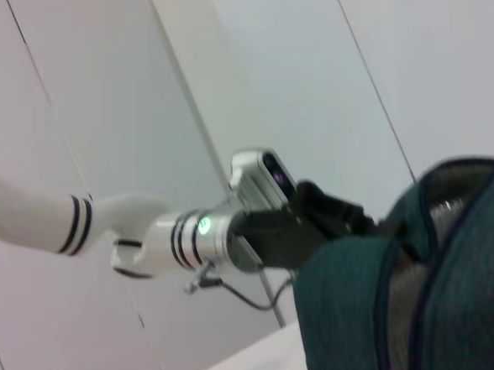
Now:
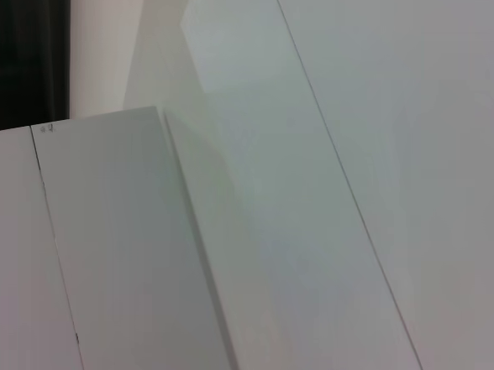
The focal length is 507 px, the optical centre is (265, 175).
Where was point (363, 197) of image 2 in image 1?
[351, 8]
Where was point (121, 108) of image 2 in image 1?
out of view
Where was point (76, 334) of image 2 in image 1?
[85, 181]
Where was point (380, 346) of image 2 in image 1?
[366, 141]
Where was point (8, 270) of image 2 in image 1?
[10, 128]
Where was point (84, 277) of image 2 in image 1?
[84, 130]
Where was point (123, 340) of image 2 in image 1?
[130, 183]
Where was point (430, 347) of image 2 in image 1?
[409, 129]
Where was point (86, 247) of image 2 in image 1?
[80, 103]
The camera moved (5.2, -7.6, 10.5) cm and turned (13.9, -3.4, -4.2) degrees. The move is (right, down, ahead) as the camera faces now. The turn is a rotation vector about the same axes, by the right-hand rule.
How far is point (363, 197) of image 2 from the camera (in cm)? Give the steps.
Match in image 1: (351, 8)
Lens distortion: small
Without the rotation = (351, 8) rotated by (-13.9, 3.4, 4.2) degrees = (385, 143)
Parallax in y = 143 − 197 = -54 px
Pixels from centre = 143 − 175 = -32 px
Depth = (focal length × move down − pixels from centre × move ahead) ÷ parallax = (507 × (-7.6) − (-32) × 10.5) ÷ (-54) = (-3853.2 − (-336)) ÷ (-54) = -3517.2 ÷ (-54) = 65.1 cm
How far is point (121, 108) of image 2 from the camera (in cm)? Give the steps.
Match in image 1: out of view, so can't triangulate
Depth by eye ≈ 194.0 cm
